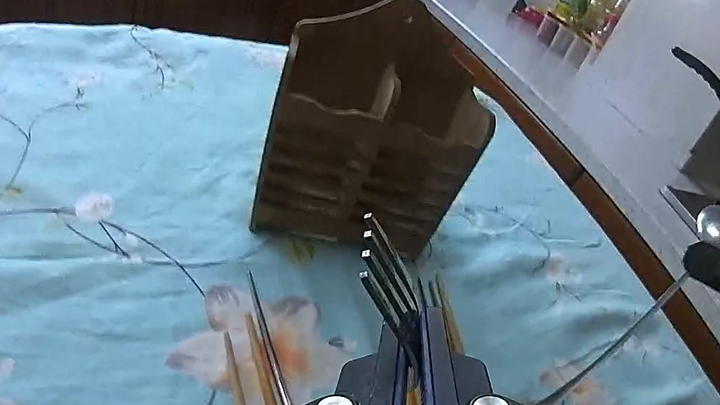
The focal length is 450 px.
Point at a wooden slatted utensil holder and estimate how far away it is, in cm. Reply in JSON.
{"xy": [379, 125], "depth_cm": 28.2}
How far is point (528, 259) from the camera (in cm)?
42.8
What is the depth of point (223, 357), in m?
0.238
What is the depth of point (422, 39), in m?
0.311
